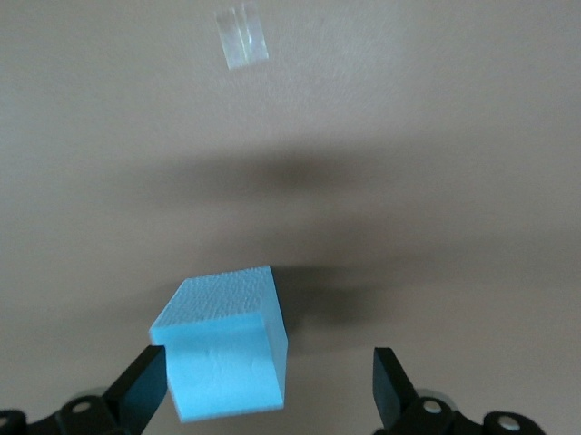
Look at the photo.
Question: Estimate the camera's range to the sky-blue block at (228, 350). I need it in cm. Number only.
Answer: 16.5

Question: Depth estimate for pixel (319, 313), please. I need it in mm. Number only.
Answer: 237

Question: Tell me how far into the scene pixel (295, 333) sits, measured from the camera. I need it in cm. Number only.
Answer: 23.9

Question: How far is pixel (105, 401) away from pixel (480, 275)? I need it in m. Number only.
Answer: 0.214

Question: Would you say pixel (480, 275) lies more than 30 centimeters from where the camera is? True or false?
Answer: False

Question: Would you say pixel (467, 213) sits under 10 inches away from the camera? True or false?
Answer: True

